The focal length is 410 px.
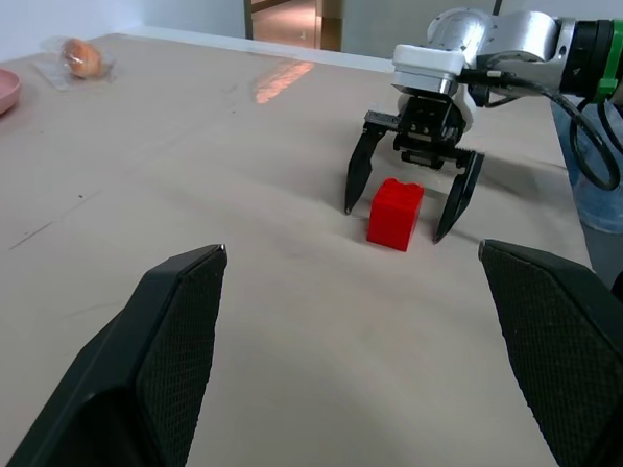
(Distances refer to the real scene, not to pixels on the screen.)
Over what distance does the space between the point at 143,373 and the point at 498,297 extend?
3.01 inches

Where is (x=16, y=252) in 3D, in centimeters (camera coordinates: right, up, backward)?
(-20.7, -1.4, -28.9)

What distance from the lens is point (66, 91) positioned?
56.8 cm

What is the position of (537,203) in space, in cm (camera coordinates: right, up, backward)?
(19.9, 2.6, -35.5)

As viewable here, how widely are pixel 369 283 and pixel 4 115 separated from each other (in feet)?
1.618

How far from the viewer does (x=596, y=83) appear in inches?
11.50

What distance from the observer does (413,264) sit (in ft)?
0.941

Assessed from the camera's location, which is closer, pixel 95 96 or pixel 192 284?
pixel 192 284

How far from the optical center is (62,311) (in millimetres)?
249

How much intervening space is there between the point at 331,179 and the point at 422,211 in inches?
3.34

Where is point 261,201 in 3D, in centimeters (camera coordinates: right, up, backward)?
(-4.1, 2.6, -33.9)

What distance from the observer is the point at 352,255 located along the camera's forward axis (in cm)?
29.1

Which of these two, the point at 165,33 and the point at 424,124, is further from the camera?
the point at 165,33

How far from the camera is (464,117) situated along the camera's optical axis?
0.321 m

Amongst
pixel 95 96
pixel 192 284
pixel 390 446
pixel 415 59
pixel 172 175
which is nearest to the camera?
pixel 192 284

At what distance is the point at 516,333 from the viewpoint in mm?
84

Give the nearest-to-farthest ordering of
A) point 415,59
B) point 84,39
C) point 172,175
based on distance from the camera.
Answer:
point 415,59
point 172,175
point 84,39

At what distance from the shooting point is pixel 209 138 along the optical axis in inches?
17.14

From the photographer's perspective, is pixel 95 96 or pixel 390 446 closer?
pixel 390 446

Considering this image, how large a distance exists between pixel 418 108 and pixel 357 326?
0.544 feet

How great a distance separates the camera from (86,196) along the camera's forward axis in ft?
1.122

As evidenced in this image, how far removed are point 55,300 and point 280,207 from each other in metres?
0.167

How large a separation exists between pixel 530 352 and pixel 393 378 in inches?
5.80
